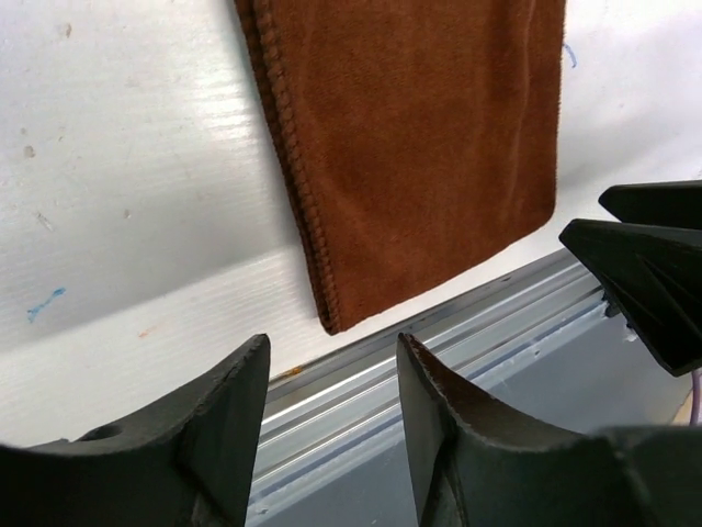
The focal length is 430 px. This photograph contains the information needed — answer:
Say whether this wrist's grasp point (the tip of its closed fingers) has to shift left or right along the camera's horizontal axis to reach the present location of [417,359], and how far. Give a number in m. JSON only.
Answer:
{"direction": "right", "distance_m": 0.024}

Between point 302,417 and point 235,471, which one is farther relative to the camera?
point 302,417

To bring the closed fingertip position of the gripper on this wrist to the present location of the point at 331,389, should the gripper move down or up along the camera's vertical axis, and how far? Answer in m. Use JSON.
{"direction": "down", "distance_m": 0.046}

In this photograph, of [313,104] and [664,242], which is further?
[664,242]

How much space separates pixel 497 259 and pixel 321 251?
137 mm

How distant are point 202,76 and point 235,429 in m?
0.109

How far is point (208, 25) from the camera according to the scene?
0.433 ft

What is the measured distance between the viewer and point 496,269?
0.280 meters

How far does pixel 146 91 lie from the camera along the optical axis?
5.20 inches

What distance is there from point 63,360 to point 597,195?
12.70 inches

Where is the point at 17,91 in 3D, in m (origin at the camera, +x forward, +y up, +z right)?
(0.117, 0.048, -0.094)

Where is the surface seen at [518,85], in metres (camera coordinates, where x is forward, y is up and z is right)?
(0.201, 0.086, 0.076)

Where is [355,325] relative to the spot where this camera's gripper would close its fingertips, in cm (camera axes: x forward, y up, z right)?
(8.7, -0.8, 0.7)

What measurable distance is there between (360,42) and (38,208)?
120 millimetres

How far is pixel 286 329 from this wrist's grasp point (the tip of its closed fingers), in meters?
0.068

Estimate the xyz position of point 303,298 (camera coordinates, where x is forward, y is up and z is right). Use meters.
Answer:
(0.206, -0.015, -0.026)

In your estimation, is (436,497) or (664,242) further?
(664,242)

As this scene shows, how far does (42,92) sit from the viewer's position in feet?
0.392

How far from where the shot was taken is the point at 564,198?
279 millimetres

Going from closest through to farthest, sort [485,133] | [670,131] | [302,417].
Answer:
[485,133] < [302,417] < [670,131]

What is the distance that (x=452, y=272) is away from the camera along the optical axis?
240 mm

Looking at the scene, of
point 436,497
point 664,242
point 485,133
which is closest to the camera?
point 436,497

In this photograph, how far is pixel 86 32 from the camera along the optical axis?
118mm

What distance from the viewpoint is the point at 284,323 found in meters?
0.208

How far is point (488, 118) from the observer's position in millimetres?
205

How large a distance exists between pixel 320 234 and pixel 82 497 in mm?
141

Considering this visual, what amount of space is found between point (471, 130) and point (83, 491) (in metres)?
0.198
